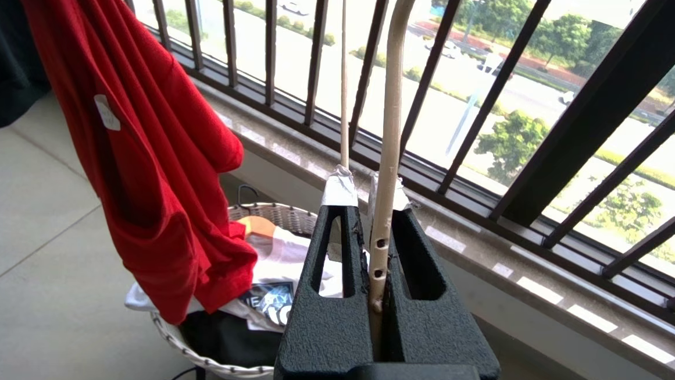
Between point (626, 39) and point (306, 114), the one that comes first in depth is point (626, 39).
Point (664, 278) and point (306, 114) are 84.8 cm apart.
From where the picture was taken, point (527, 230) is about 83.7 cm away.
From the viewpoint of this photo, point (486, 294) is 88.4 cm away.
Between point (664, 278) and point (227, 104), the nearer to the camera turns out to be point (664, 278).
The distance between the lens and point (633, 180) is 68.8 cm.
